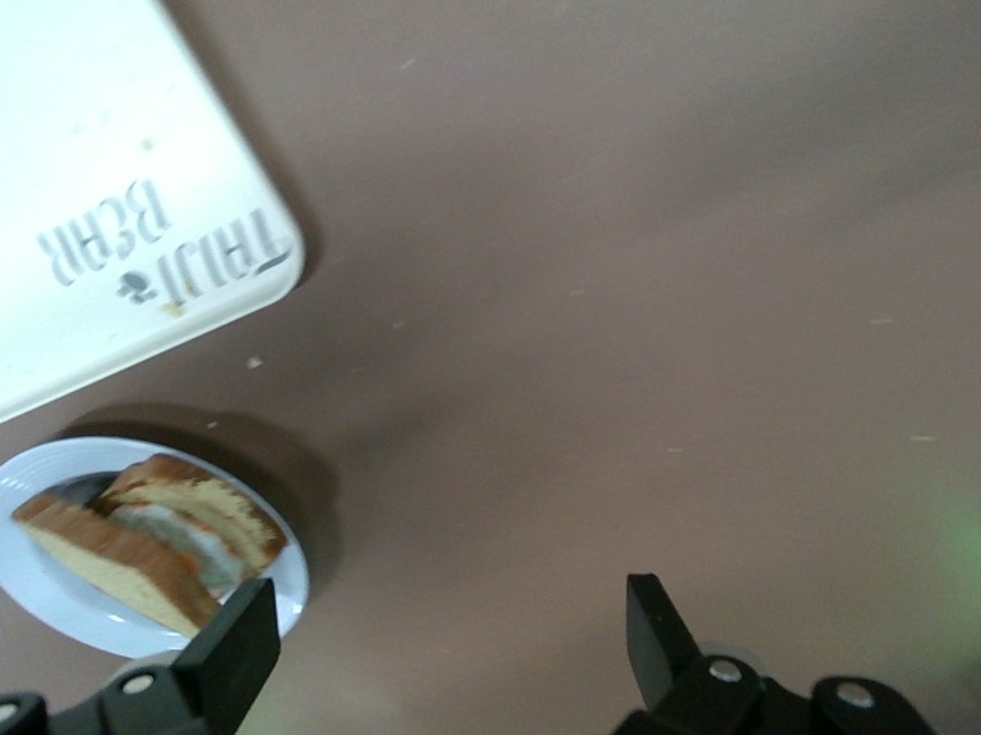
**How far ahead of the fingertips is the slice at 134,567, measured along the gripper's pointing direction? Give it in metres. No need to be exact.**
around 0.15 metres

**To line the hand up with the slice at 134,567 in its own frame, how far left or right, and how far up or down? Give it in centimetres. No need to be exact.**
18 centimetres to the left, then 7 centimetres down

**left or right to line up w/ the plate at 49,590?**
left

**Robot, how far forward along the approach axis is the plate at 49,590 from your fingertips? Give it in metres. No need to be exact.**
around 0.24 metres

